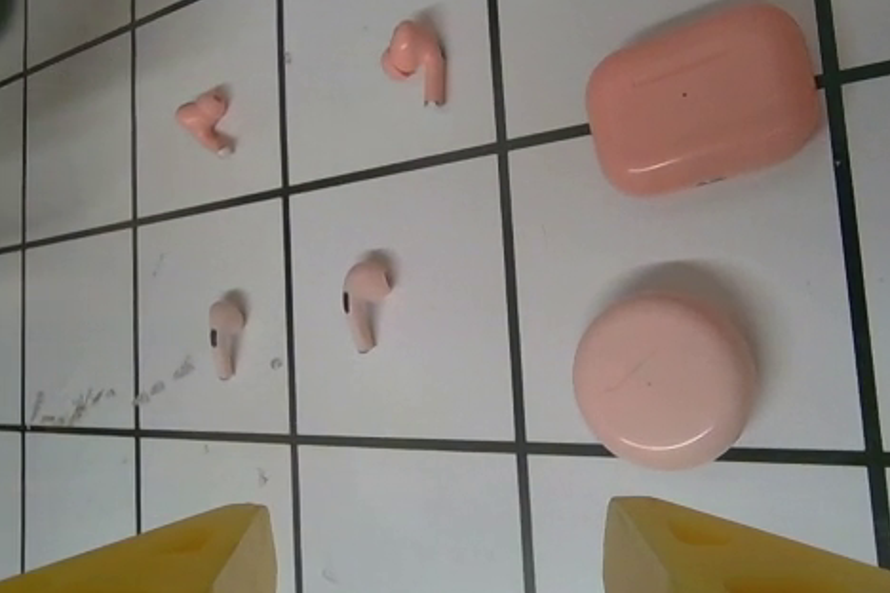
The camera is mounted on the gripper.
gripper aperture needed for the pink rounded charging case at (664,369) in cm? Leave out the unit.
4.8
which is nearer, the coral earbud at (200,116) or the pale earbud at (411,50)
pale earbud
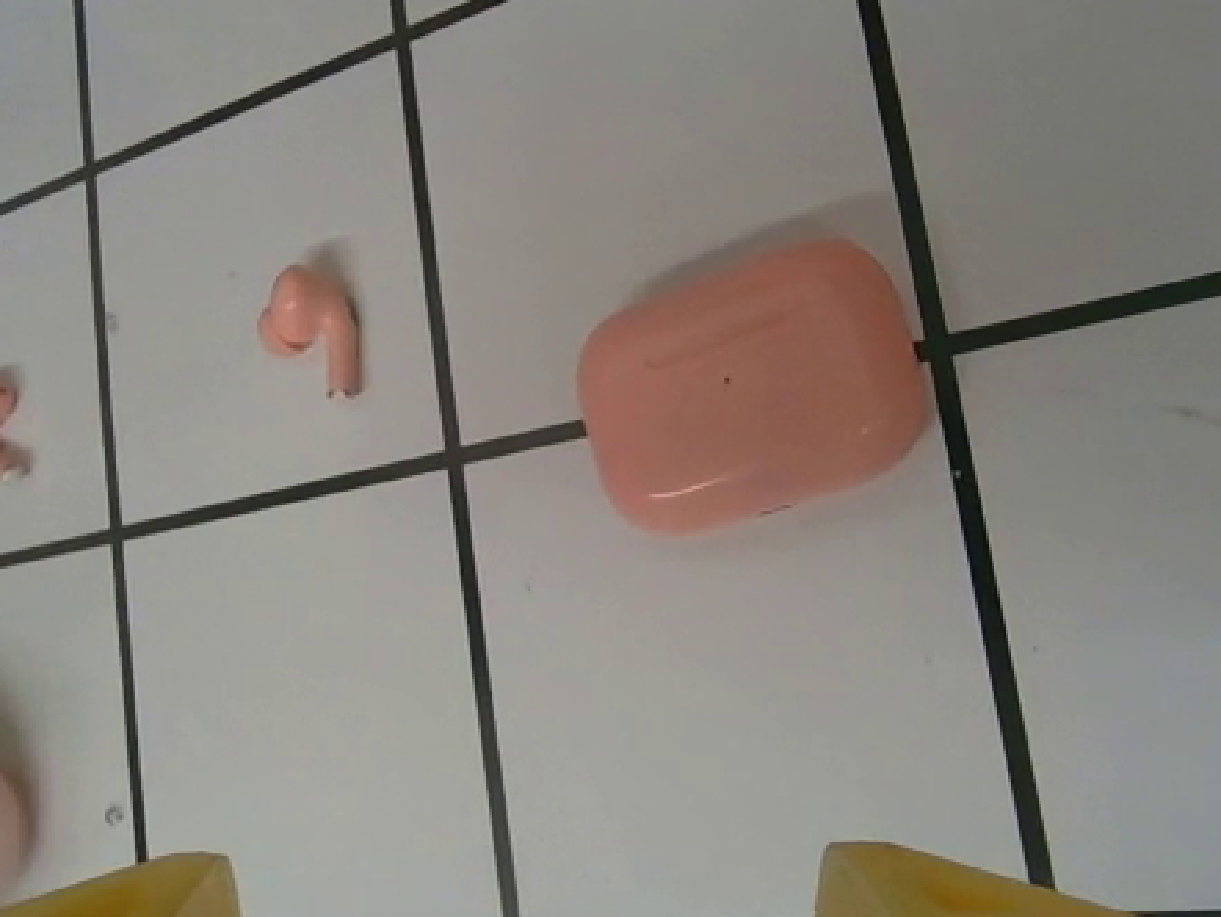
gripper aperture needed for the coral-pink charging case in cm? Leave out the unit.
5.8
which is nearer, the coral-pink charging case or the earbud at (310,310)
coral-pink charging case
